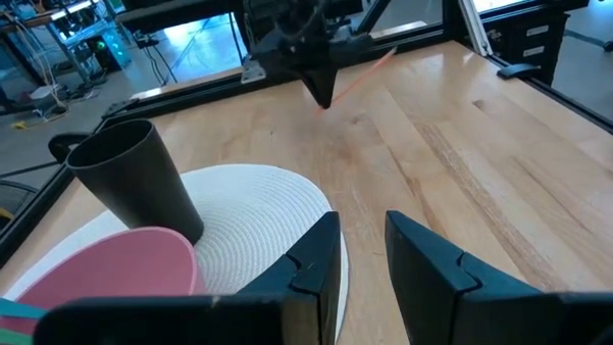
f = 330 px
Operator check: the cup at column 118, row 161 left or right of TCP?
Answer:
Left
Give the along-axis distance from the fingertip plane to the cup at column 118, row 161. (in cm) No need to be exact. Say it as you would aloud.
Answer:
Sixteen centimetres
